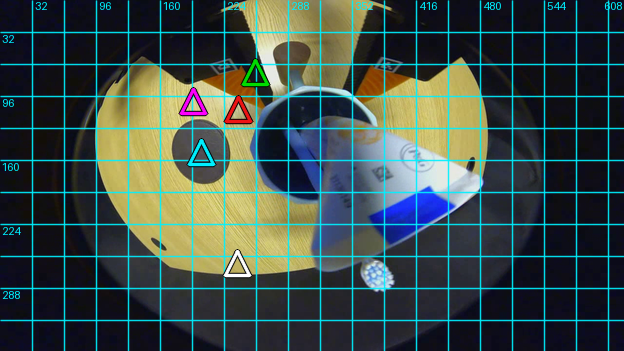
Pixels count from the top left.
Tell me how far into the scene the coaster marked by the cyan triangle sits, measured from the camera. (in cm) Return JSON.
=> {"answer_cm": 19.1}
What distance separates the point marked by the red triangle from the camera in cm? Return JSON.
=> {"answer_cm": 17.9}
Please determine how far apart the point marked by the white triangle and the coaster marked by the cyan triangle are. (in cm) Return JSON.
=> {"answer_cm": 30.8}
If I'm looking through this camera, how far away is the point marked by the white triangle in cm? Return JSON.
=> {"answer_cm": 29.0}
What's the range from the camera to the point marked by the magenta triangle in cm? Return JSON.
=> {"answer_cm": 15.9}
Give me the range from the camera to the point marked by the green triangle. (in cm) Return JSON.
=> {"answer_cm": 7.9}
